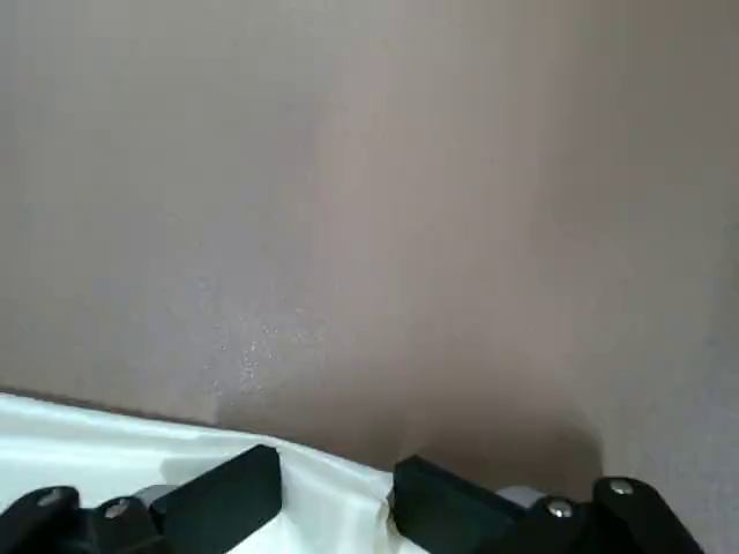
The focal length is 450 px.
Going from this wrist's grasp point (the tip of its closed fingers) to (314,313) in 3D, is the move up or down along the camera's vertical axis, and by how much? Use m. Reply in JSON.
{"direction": "up", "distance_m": 0.044}

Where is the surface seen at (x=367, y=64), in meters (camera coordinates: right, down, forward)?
(-0.001, -0.065, 0.134)

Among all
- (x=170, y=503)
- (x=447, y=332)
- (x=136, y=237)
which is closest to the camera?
(x=170, y=503)

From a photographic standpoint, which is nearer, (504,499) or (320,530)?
(504,499)

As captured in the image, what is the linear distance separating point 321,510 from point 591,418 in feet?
0.26

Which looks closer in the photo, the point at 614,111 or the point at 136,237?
the point at 614,111

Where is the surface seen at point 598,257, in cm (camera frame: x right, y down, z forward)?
(6.1, -0.6, 12.0)

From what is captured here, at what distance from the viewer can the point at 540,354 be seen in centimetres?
12.3

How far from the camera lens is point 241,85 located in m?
0.14

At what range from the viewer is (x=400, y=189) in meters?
0.13

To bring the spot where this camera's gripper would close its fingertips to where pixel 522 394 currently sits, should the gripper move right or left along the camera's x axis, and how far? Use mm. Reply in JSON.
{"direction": "right", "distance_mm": 51}

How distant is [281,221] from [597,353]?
0.325 feet

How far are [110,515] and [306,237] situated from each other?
0.09 meters

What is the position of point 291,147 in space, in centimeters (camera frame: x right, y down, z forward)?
(-2.5, -4.1, 13.9)

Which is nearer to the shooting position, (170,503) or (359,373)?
(170,503)

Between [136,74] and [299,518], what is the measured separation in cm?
15.4

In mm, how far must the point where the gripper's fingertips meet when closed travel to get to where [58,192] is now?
134

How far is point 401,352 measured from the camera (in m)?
0.13

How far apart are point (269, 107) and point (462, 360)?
9.8 cm

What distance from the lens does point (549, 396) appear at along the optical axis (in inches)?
4.83

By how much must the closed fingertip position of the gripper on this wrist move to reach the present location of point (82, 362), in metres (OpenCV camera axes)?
(-0.093, -0.025, 0.000)

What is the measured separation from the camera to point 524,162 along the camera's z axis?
12.4 cm

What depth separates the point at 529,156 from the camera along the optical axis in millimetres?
124

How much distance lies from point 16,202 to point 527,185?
17.7 cm

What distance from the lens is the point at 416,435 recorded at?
13.1 cm

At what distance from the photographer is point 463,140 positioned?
0.13m

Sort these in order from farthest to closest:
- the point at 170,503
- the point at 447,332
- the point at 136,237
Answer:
the point at 136,237
the point at 447,332
the point at 170,503
